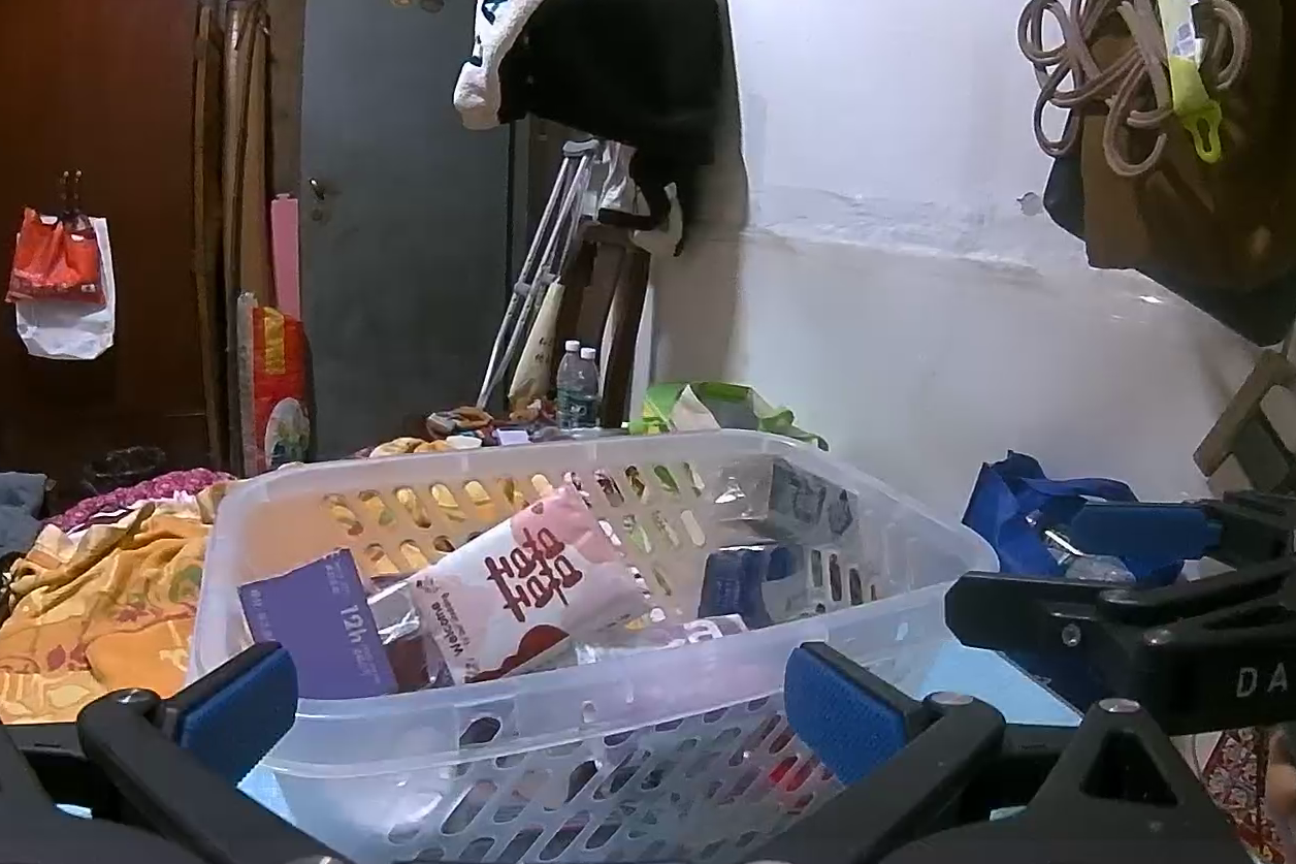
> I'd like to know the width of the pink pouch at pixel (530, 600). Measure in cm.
Just about 4.7 cm.
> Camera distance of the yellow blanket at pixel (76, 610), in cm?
90.5 cm.
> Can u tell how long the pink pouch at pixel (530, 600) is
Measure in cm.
It comes to about 7.6 cm.
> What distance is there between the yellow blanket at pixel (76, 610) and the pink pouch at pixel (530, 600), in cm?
Straight line: 91.4 cm.
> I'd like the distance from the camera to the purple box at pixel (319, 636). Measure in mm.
Approximately 222 mm.
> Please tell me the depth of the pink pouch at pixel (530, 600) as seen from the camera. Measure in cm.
Around 25.7 cm.
